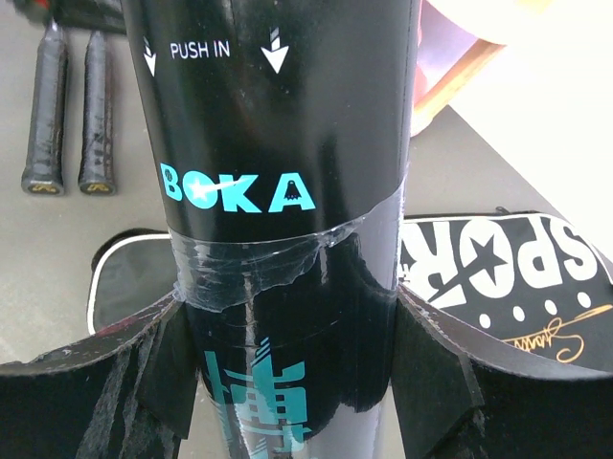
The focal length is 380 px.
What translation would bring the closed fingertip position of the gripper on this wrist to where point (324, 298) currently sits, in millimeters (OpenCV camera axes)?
(8, -5, -62)

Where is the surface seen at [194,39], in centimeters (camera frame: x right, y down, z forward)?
(-1.8, -3.2, 6.2)

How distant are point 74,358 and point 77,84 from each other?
386 mm

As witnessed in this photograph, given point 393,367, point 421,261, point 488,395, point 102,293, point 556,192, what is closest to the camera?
point 488,395

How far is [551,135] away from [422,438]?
25.27 inches

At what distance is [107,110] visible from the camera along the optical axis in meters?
0.356

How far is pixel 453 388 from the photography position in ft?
0.248

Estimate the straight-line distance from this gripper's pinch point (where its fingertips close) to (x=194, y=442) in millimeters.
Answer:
224

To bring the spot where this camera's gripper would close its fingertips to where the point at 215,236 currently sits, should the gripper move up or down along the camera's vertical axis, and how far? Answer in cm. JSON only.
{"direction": "up", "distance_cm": 1.9}

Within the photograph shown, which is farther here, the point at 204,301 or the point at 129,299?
the point at 129,299

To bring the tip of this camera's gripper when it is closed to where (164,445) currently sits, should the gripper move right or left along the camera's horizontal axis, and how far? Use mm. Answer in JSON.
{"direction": "left", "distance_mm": 32}

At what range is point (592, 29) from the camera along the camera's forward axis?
48.0 centimetres

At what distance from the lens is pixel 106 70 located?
37.0 cm

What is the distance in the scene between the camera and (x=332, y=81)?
6.6 centimetres

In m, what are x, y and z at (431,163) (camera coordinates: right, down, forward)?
(0.181, -0.101, 0.541)

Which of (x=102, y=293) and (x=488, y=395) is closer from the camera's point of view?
(x=488, y=395)

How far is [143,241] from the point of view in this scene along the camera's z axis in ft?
1.029

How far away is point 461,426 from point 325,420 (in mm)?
45

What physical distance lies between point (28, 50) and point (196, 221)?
0.418 meters

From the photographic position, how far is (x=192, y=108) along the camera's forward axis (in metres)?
0.067

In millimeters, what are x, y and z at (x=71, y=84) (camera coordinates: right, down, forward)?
(-230, -145, 363)

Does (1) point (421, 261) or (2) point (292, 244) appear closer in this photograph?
(2) point (292, 244)

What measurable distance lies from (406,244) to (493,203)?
0.224 metres

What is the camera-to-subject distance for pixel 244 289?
0.272 feet

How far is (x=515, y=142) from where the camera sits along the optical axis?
0.623 meters

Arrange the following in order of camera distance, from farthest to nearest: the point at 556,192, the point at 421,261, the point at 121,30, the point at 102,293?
the point at 556,192 > the point at 421,261 > the point at 102,293 > the point at 121,30

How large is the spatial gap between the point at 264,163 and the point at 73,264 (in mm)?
306
